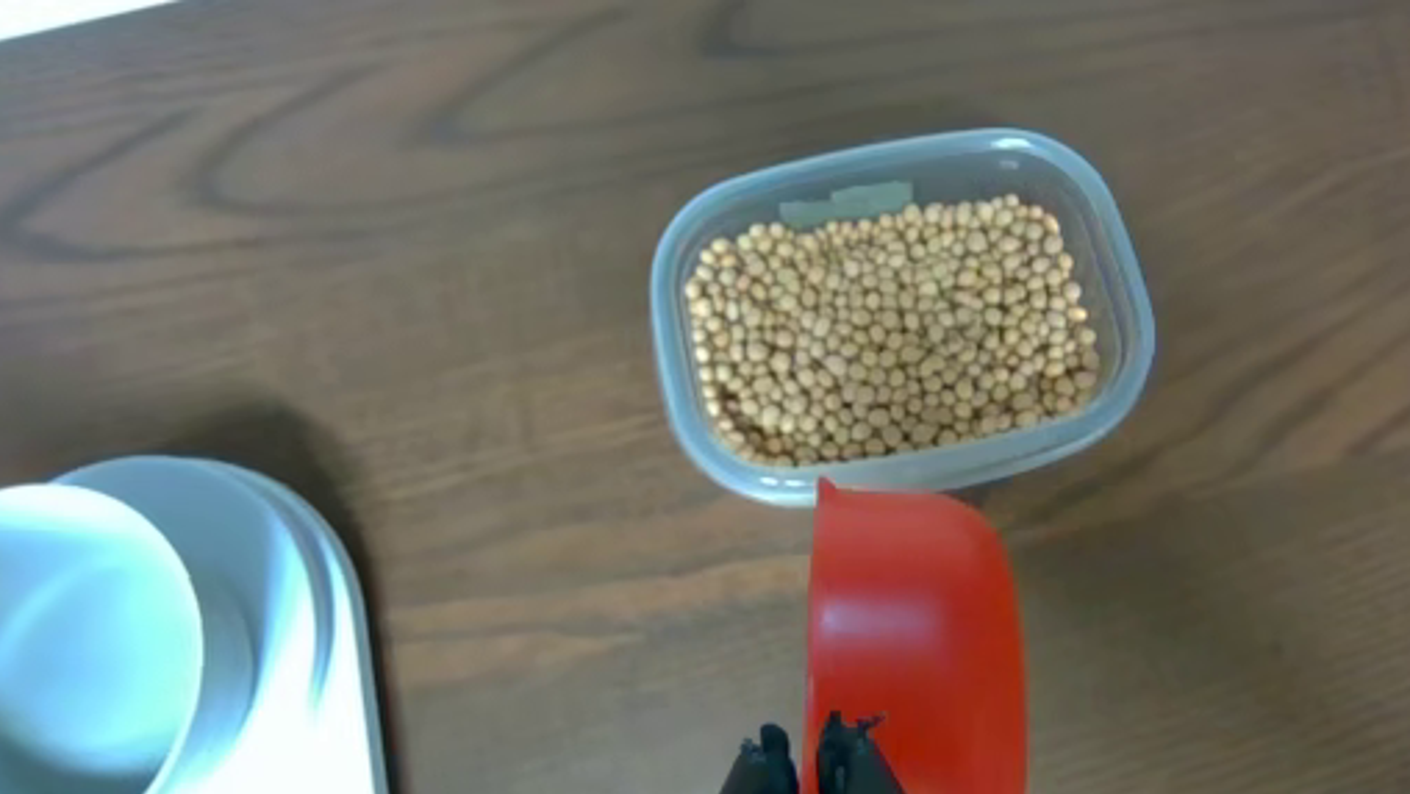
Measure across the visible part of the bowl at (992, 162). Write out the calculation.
Physical size: about 16.0 cm
Edge pixels: (659, 362), (1140, 275)
Size in pixels = sqrt((1140 - 659)^2 + (362 - 275)^2) = 489 px
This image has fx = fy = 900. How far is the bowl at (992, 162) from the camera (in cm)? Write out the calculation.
Depth = focal length * physical size / size in pixels = 900 * 16.0 / 489 = 29.4 cm
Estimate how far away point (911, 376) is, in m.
0.31
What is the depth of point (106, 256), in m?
0.39
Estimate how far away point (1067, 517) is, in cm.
34.7
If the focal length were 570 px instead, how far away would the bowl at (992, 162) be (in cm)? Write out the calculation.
Depth = focal length * physical size / size in pixels = 570 * 16.0 / 489 = 18.7 cm
